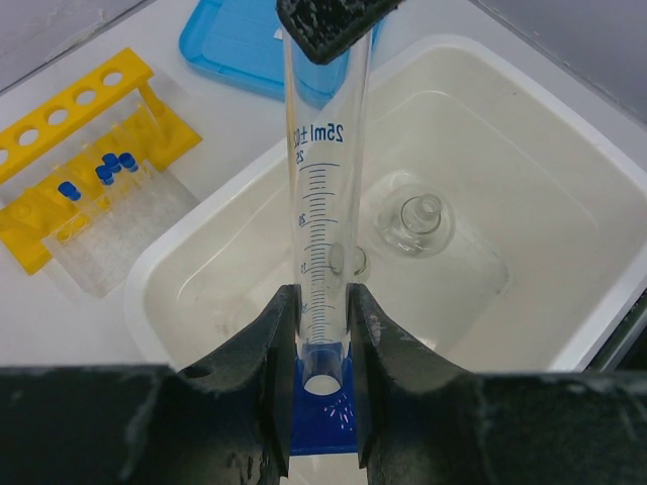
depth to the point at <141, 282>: 23.9 cm
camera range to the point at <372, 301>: 12.3 cm
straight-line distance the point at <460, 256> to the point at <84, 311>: 40.4 cm
